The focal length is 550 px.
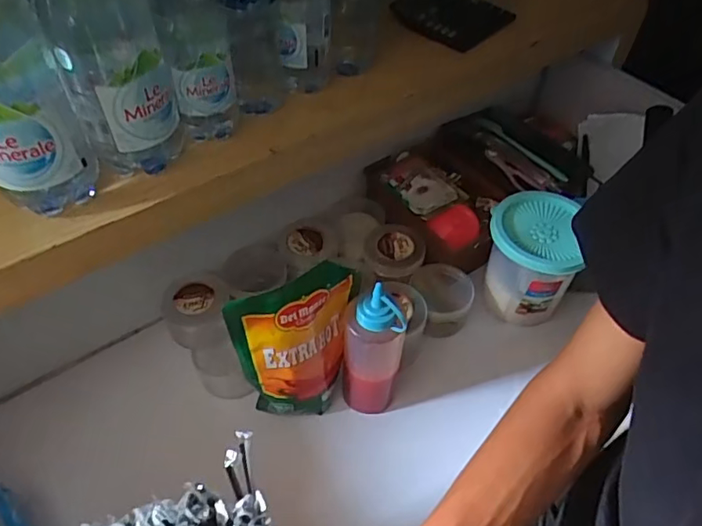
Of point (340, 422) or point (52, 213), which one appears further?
point (340, 422)

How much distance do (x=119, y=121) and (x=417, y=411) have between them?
0.481 metres

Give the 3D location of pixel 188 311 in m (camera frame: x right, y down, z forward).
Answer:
(-0.215, 0.065, 0.721)

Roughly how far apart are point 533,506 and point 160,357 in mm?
514

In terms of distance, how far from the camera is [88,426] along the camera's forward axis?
65.7 cm

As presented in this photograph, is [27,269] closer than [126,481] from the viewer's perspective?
Yes

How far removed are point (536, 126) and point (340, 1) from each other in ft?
2.037

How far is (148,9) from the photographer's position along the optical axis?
1.492 feet

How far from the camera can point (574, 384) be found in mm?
435

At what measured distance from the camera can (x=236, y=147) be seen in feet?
1.815

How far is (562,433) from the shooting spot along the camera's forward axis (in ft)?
1.444

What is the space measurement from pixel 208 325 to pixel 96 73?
13.61 inches

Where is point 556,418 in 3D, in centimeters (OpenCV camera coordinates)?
(16.7, 12.6, 44.2)

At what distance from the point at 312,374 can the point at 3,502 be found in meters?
0.332

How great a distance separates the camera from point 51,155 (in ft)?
1.460

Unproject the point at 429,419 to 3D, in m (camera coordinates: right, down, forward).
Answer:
(0.100, 0.200, 0.696)

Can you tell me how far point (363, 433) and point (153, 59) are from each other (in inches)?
18.91

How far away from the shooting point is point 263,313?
52.7 centimetres

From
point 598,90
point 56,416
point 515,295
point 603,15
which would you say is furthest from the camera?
point 598,90

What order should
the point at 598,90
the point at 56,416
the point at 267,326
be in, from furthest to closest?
the point at 598,90, the point at 56,416, the point at 267,326

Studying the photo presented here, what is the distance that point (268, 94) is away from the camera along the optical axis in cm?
60.3

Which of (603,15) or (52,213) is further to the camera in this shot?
(603,15)

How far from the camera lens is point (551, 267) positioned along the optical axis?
0.673 m
